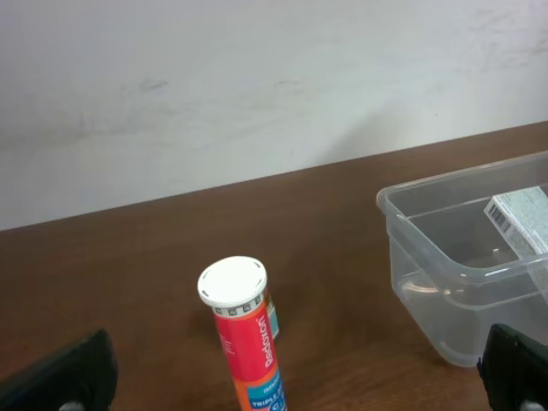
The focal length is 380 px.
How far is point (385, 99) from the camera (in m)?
0.633
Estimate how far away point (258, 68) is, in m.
0.563
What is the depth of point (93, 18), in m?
0.487
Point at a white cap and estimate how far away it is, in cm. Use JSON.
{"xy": [232, 281], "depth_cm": 18.5}
